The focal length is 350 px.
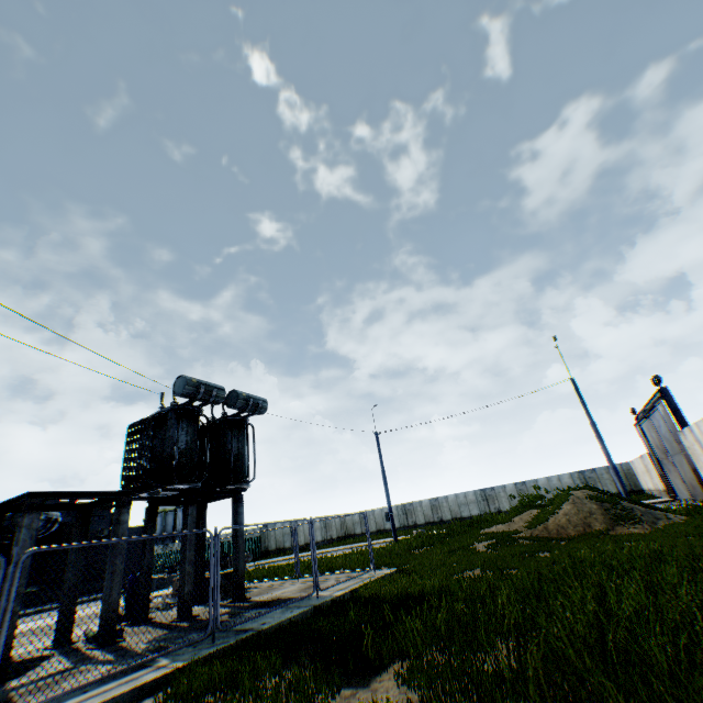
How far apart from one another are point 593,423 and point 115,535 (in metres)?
22.6

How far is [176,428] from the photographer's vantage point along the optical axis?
41.4 feet

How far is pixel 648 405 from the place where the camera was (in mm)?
24078

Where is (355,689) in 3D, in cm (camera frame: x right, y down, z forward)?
(5, 445, 463)

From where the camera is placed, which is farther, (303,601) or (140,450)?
(140,450)

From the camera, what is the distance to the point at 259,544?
1715 inches

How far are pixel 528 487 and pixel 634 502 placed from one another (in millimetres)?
28829

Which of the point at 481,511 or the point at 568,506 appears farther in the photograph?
the point at 481,511

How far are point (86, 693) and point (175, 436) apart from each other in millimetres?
7603

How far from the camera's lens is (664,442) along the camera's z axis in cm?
2275

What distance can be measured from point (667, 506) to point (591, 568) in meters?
11.4

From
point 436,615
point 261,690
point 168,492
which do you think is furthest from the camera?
point 168,492

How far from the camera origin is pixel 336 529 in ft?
164

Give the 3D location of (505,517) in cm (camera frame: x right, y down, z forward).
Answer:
(770, 831, 1755)

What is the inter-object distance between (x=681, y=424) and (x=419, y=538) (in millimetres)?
15674

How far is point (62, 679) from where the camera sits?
6578 millimetres

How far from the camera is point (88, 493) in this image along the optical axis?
9.67 meters

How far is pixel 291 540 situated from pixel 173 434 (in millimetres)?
35062

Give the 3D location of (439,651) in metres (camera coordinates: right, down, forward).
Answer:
(1.31, 4.46, 5.22)

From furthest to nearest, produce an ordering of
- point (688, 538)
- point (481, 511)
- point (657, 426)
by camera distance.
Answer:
point (481, 511)
point (657, 426)
point (688, 538)

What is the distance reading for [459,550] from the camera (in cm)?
1363

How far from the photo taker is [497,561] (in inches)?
429

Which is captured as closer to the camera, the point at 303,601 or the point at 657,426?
the point at 303,601
